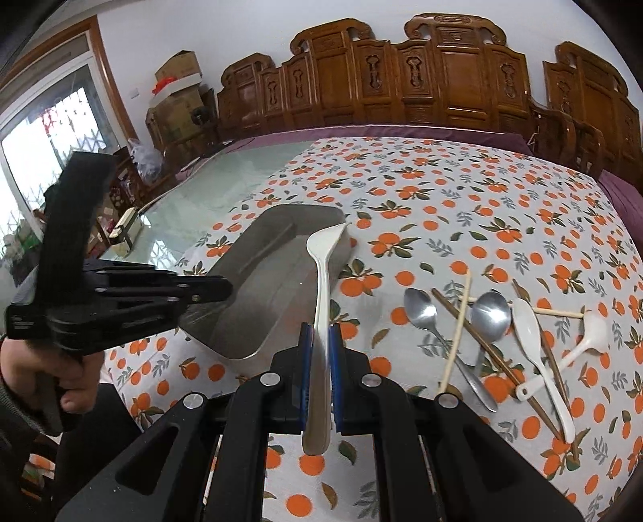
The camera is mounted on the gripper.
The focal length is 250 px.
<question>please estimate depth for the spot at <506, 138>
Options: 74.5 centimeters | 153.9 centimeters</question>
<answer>74.5 centimeters</answer>
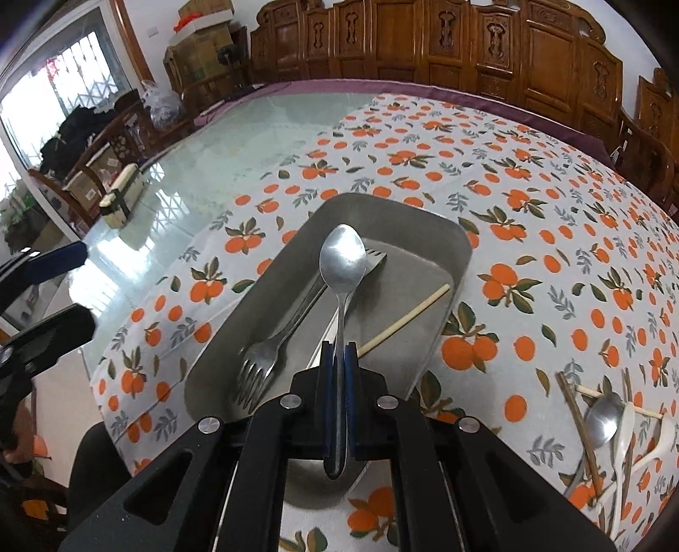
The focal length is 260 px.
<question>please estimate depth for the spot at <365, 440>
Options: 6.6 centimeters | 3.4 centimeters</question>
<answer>6.6 centimeters</answer>
